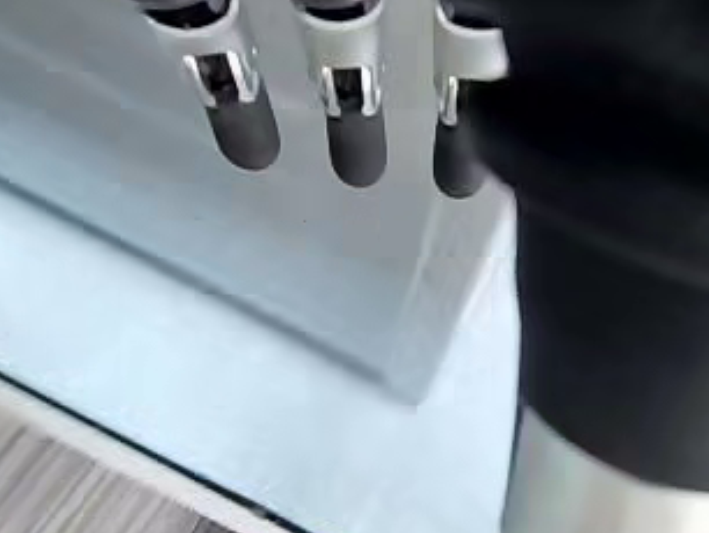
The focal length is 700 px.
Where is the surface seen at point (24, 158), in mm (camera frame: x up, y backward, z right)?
(60, -433, -187)

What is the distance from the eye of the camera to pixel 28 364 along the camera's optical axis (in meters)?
0.428

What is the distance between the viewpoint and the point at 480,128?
0.062 m

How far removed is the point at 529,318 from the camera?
0.226 feet

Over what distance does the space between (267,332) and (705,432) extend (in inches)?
15.68

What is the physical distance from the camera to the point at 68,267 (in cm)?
45.9

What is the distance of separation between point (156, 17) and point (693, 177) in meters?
0.098

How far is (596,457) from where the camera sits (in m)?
0.067

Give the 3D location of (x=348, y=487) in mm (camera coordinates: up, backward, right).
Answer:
(-129, -404, -3)

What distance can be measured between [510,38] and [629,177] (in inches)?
0.58

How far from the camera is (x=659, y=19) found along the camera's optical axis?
1.74 inches

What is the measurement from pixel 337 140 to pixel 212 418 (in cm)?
27.8

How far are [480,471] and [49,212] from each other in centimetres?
31.7

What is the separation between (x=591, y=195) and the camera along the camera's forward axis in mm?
51

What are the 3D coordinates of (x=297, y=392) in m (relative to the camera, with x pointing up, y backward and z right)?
(-0.077, -0.430, -0.034)

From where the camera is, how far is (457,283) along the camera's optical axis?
0.316 m

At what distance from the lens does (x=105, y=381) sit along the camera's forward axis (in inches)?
16.74
